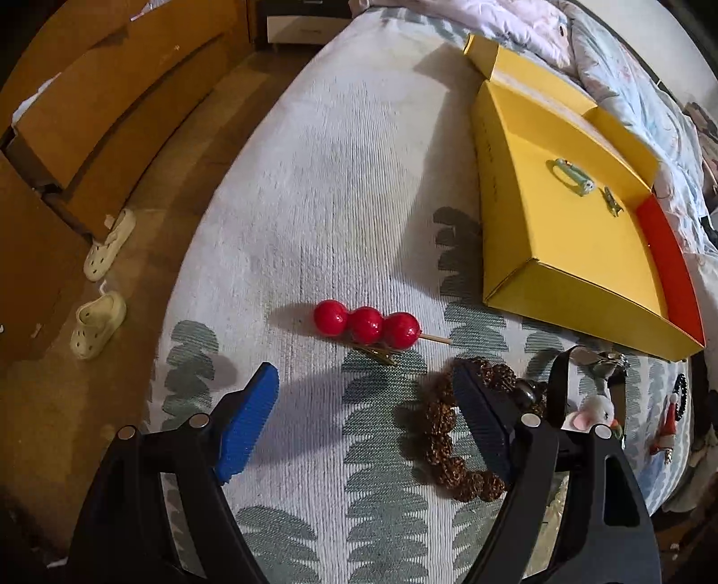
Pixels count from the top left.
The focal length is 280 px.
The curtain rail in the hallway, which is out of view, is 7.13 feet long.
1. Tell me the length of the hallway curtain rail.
The hallway curtain rail is 7.13 feet long.
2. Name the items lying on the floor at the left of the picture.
A pair of cream-coloured clogs
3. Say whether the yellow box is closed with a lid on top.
No, it's open.
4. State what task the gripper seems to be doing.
It seems to be picking up small accessories from the bed and putting them in a box.
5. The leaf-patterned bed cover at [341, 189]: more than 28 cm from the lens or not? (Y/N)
N
